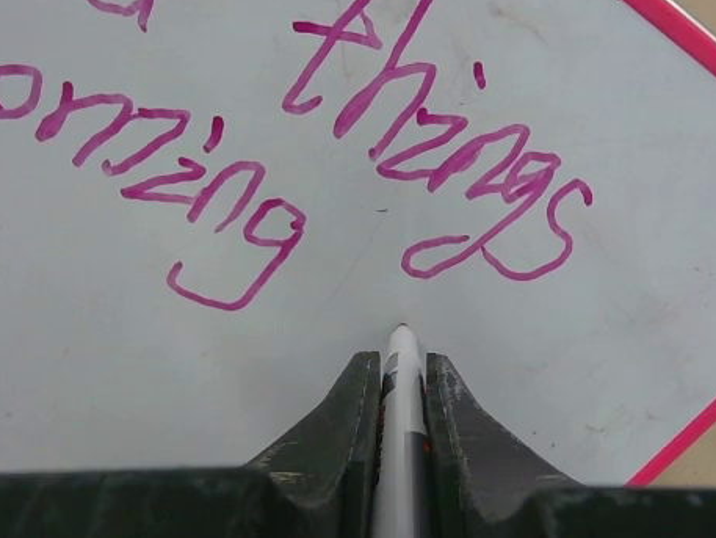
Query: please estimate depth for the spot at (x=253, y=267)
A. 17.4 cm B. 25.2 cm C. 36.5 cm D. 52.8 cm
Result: A.
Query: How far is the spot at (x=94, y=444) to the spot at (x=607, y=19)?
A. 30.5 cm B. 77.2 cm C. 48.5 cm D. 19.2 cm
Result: D.
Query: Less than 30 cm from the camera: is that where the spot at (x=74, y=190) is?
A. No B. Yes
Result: B.
